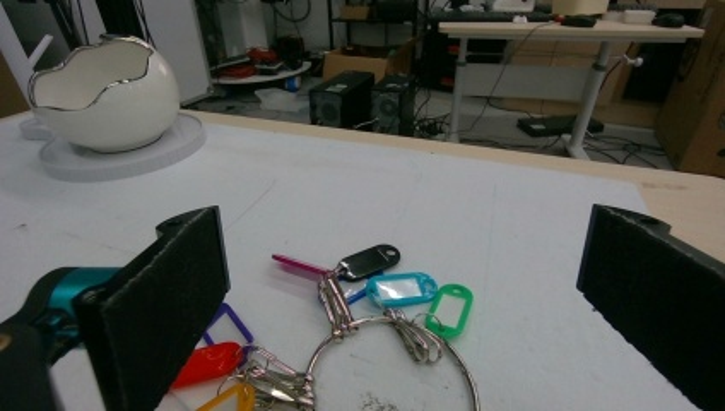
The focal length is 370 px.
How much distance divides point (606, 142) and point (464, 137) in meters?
0.753

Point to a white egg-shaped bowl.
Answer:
(105, 83)

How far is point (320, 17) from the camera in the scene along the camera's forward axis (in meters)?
2.910

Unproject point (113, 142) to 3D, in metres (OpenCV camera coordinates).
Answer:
(-0.255, -0.063, 0.377)

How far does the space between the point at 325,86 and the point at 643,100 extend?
184.0cm

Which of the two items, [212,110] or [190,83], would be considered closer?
[190,83]

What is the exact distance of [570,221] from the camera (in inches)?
11.78

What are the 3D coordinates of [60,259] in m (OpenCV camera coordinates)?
(-0.222, 0.040, 0.270)

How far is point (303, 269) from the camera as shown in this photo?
0.814 feet

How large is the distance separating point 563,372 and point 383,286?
0.349 feet

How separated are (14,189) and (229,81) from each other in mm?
2514

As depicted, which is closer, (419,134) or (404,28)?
(419,134)

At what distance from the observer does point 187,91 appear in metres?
2.247

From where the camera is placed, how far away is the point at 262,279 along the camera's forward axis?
0.251 m

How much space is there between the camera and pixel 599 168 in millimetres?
410

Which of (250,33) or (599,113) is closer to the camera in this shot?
(599,113)

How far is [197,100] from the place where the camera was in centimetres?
233.3

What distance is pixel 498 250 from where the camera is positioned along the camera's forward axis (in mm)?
271
